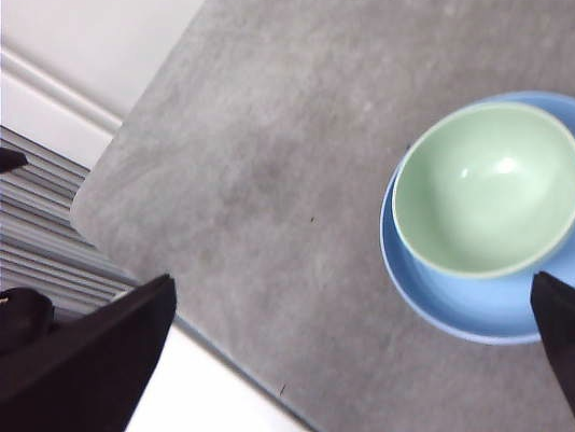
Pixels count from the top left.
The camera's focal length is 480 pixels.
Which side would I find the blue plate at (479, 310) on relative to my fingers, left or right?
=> Right
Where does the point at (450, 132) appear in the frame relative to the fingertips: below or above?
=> Above
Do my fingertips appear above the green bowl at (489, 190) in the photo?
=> No
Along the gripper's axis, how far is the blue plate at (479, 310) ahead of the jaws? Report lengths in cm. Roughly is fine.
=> 19 centimeters
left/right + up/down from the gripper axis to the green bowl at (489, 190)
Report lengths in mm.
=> Right 112 millimeters, down 86 millimeters
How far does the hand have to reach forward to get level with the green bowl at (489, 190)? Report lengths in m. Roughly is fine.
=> 0.26 meters
